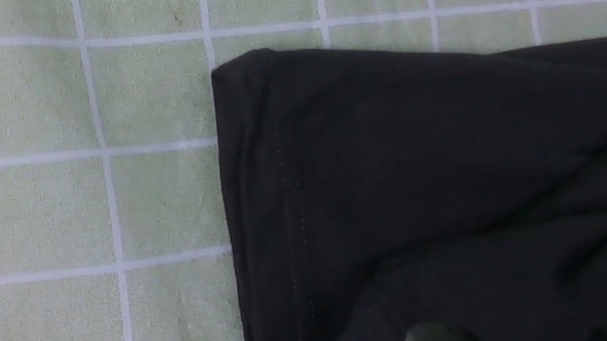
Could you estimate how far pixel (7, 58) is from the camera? 29.5 centimeters
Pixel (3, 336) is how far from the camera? 29.0 centimeters
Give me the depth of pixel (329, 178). 33.4 centimeters
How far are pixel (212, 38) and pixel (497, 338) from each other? 14.8 centimeters
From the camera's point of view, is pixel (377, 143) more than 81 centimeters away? No
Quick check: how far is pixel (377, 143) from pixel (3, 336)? 15.1 centimeters
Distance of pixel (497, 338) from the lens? 33.3 centimeters
